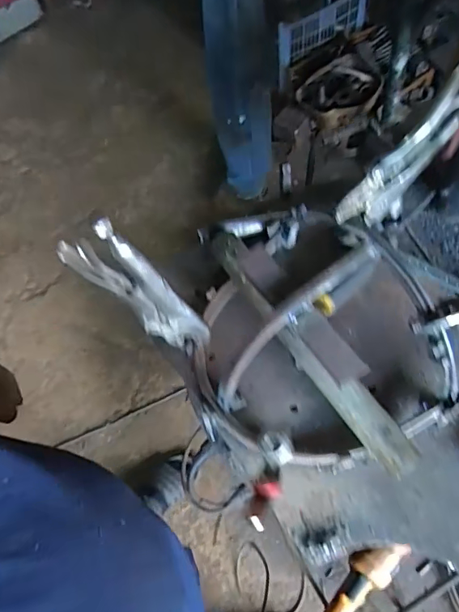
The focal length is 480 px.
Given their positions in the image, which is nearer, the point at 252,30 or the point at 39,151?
the point at 252,30

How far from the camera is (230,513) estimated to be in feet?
3.714

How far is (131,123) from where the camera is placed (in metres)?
1.964

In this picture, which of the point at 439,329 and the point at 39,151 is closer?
the point at 439,329

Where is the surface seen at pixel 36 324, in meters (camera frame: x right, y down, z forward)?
(-0.564, 0.066, 1.500)

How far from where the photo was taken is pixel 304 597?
1026 mm

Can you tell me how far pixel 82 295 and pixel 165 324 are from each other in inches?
46.25

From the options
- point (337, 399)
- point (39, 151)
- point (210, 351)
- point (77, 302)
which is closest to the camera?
point (337, 399)

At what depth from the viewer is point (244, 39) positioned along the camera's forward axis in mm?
1138

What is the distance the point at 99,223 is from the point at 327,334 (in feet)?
0.597

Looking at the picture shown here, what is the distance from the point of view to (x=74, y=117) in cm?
200.8

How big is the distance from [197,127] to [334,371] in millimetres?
1678

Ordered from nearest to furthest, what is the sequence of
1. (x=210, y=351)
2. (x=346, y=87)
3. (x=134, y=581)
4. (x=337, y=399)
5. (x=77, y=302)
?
(x=134, y=581)
(x=337, y=399)
(x=210, y=351)
(x=77, y=302)
(x=346, y=87)

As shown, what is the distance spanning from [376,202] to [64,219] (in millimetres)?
1359

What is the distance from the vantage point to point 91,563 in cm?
25.4

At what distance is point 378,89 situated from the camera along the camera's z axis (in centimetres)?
162.4

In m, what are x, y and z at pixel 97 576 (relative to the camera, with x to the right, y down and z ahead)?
(-0.070, 0.147, 0.253)

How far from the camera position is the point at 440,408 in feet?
1.301

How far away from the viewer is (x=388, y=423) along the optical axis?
375 mm

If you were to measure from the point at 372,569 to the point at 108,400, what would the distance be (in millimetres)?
943

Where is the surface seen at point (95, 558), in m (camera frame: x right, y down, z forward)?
(-0.072, 0.140, 0.259)

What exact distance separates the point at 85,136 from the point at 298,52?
2.852 ft

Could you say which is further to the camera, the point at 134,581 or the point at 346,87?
the point at 346,87
